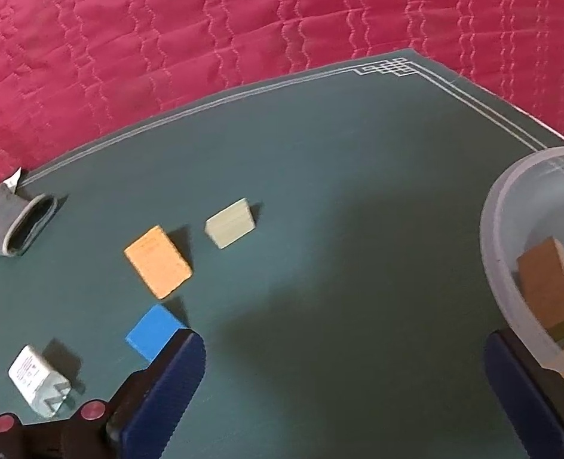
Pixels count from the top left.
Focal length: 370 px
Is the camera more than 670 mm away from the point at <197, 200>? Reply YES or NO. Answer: NO
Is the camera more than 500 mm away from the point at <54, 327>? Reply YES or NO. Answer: NO
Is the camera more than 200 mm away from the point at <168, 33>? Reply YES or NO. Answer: YES
